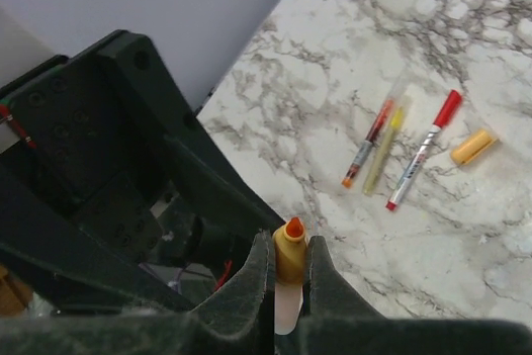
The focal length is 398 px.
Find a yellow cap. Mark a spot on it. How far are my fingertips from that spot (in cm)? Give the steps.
Where the fingertips would meet: at (299, 244), depth ≈ 14.9 cm
Yellow cap: at (472, 147), depth ≈ 37.5 cm
Forward = object depth - fingertip depth = 37.5 - 14.9 = 22.6 cm
Right of the fingertips ≈ 15.6 cm
Down from the fingertips ≈ -6.2 cm
Straight-line distance = √(forward² + right² + down²) = √(22.6² + 15.6² + (-6.2)²) = 28.2 cm
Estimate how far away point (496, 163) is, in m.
0.377
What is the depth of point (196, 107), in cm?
72.4
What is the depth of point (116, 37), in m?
0.167
